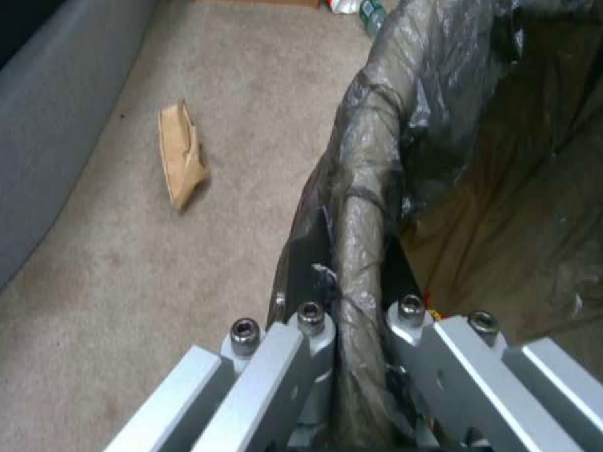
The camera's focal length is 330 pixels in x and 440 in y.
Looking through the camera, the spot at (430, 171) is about 6.0 in away.
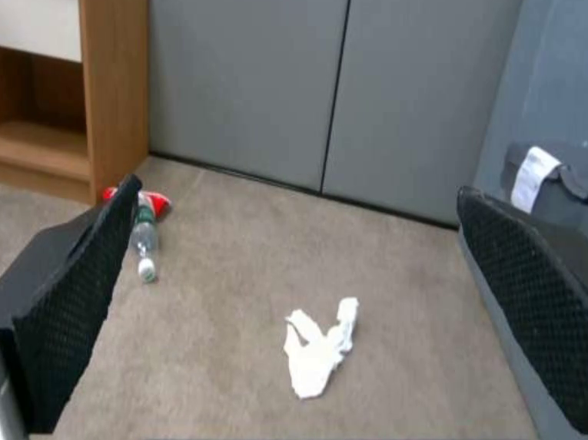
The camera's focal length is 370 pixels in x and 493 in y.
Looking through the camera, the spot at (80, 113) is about 45.0 in away.
